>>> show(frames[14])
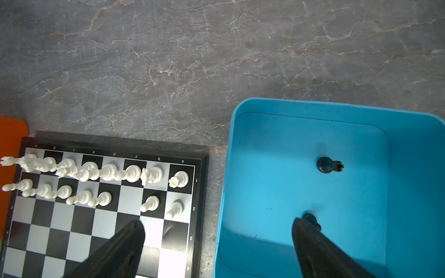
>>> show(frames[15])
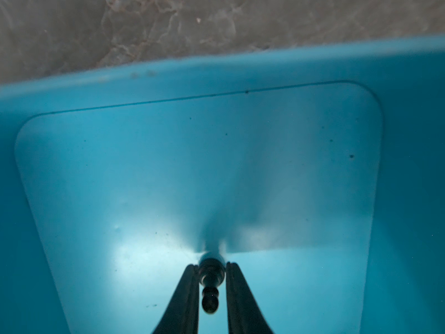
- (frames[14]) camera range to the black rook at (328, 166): 0.170 m.
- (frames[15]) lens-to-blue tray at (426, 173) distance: 0.075 m.
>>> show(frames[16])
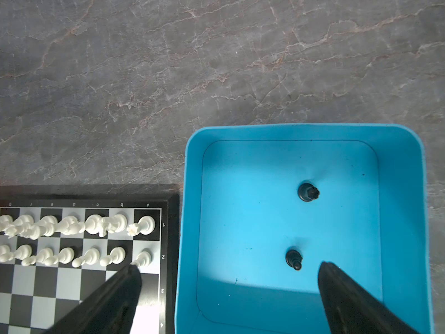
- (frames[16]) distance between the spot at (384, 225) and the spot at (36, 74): 0.469 m.
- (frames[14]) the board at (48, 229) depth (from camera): 0.207 m.
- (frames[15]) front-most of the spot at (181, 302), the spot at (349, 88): The spot at (181, 302).
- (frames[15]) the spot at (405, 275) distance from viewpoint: 0.087 m.
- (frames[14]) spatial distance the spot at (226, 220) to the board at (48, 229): 0.238 m.
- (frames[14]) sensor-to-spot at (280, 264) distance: 0.181 m.
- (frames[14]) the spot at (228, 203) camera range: 0.195 m.
